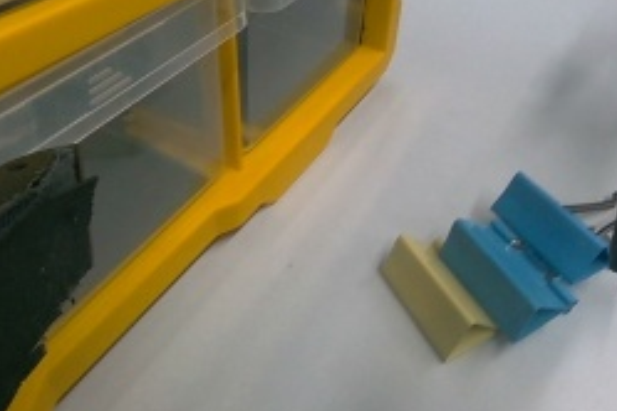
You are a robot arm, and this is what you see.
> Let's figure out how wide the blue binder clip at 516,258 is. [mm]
About 47 mm.
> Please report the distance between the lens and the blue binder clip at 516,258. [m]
About 0.194 m.
